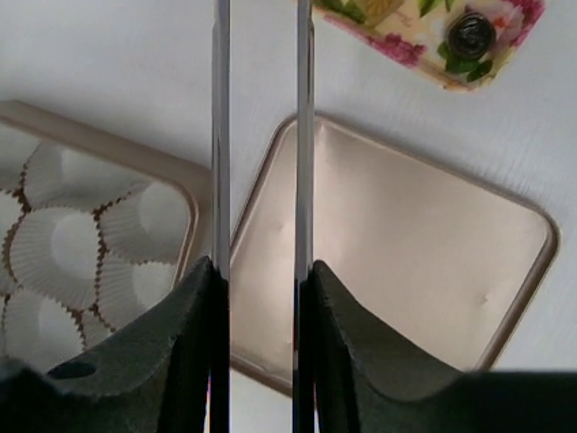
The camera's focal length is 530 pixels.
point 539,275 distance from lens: 0.331 m
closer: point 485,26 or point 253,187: Point 485,26
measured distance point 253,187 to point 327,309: 0.251 m
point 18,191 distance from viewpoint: 0.354 m
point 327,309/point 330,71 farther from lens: Point 330,71
